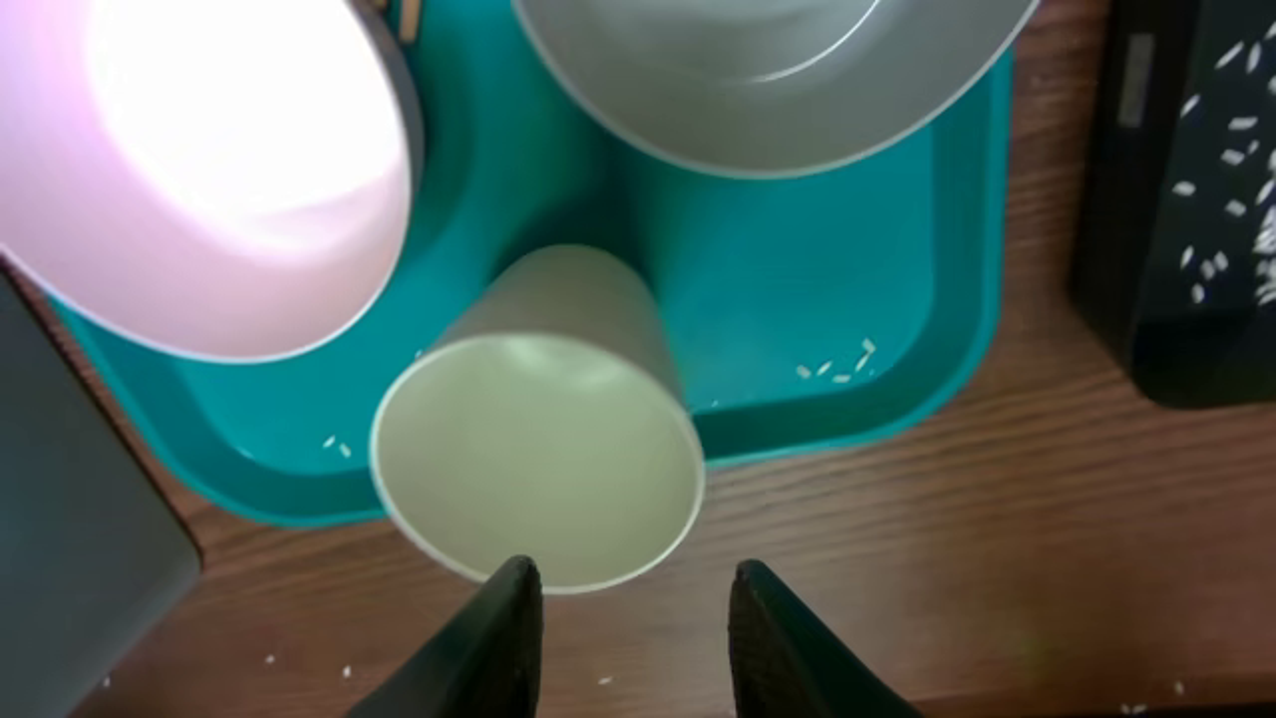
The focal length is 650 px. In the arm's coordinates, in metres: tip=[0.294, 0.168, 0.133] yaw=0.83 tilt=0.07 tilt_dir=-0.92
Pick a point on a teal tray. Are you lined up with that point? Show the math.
Teal tray: at (800, 268)
Going straight down, the gripper lands at: (638, 312)
Error right in the picture ≈ 0.054 m
Error up in the picture ≈ 0.000 m
Picture right, in the arm's axes = (cos(yaw), sin(yaw)) = (cos(0.83), sin(0.83)) = (0.675, 0.738)
Picture up, in the arm's axes = (-sin(yaw), cos(yaw)) = (-0.738, 0.675)
Move = error right × picture right + error up × picture up = 0.054 × (0.675, 0.738) + 0.000 × (-0.738, 0.675) = (0.036, 0.040) m
Target = tip + move = (0.294, 0.168) + (0.036, 0.040) = (0.330, 0.208) m
Length of the move = √(0.036² + 0.040²) = 0.054 m
Lined up (within 0.02 m)? 0.054 ≥ 0.02, so no
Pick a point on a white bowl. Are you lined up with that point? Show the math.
White bowl: at (760, 88)
Going straight down, the gripper lands at: (638, 312)
Error right in the picture ≈ 0.034 m
Error up in the picture ≈ 0.056 m
Picture right, in the arm's axes = (cos(yaw), sin(yaw)) = (cos(0.83), sin(0.83)) = (0.675, 0.738)
Picture up, in the arm's axes = (-sin(yaw), cos(yaw)) = (-0.738, 0.675)
Move = error right × picture right + error up × picture up = 0.034 × (0.675, 0.738) + 0.056 × (-0.738, 0.675) = (-0.018, 0.063) m
Target = tip + move = (0.294, 0.168) + (-0.018, 0.063) = (0.276, 0.231) m
Length of the move = √((-0.018)² + 0.063²) = 0.066 m
Lined up (within 0.02 m)? 0.066 ≥ 0.02, so no
